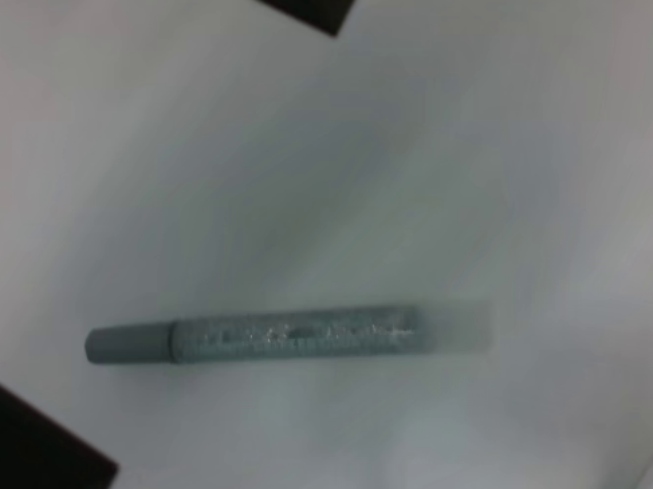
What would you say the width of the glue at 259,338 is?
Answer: That'd be about 1.4 centimeters.
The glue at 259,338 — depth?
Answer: Maybe 24.5 centimeters.
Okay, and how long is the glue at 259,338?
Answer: Probably 13.1 centimeters.
